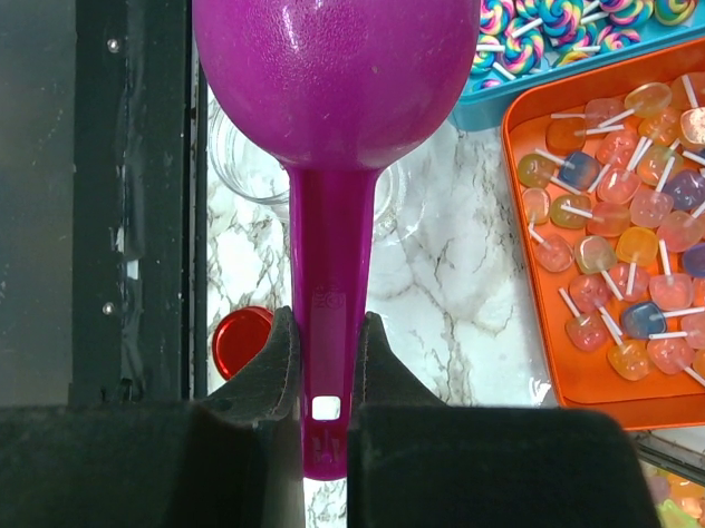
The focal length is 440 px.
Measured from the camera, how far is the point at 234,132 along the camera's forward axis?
1.173 ft

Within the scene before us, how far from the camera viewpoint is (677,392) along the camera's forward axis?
9.91 inches

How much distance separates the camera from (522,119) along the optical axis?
0.27m

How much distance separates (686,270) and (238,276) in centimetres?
30.3

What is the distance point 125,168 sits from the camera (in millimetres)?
392

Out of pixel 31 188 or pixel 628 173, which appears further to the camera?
pixel 31 188

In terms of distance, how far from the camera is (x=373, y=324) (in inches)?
5.15

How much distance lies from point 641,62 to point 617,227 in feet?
0.30

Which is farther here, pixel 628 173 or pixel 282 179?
pixel 282 179

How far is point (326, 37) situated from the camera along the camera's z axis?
0.07 m

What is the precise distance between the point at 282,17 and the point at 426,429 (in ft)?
0.21

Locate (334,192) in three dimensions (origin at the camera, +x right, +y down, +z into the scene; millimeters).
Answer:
(-4, -16, 100)

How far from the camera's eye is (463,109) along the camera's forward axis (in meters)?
0.26

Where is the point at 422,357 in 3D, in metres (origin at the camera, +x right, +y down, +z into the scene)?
(0.048, 0.065, 0.304)

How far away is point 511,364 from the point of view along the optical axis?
0.28 meters

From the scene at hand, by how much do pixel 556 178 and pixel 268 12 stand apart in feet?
0.81

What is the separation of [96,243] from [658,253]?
17.36 inches

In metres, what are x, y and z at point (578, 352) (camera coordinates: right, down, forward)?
(0.140, 0.055, 0.269)

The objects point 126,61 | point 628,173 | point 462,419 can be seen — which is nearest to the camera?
point 462,419

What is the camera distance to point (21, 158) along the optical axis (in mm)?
435

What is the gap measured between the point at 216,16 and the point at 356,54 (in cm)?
2.5

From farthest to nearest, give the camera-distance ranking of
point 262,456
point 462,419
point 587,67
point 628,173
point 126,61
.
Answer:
1. point 126,61
2. point 628,173
3. point 587,67
4. point 262,456
5. point 462,419

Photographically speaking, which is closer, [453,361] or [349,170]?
[349,170]
